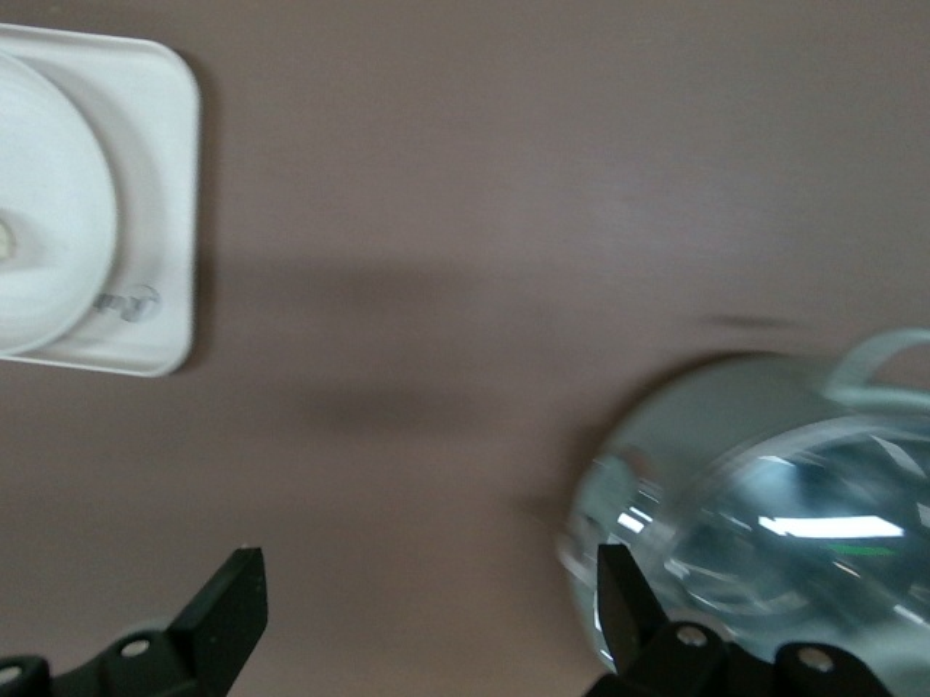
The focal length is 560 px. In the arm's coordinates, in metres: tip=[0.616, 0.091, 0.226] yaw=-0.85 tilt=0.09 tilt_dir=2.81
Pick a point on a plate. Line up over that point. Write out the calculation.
Plate: pixel (55, 182)
Where the gripper would land: (476, 383)
Error right in the image ~ -0.285 m
Error up in the image ~ 0.141 m
Image right, in the arm's axes = (cos(yaw), sin(yaw)) = (cos(-0.85), sin(-0.85)) = (0.660, -0.751)
Image up, in the arm's axes = (-sin(yaw), cos(yaw)) = (0.751, 0.660)
Move = error right * image right + error up * image up = -0.285 * (0.660, -0.751) + 0.141 * (0.751, 0.660) = (-0.082, 0.307) m
Target = tip + move = (0.616, 0.091) + (-0.082, 0.307) = (0.534, 0.398) m
Length of the move = sqrt((-0.082)**2 + 0.307**2) = 0.318 m
Lined up before the move (within 0.02 m)? 0.318 >= 0.02, so no
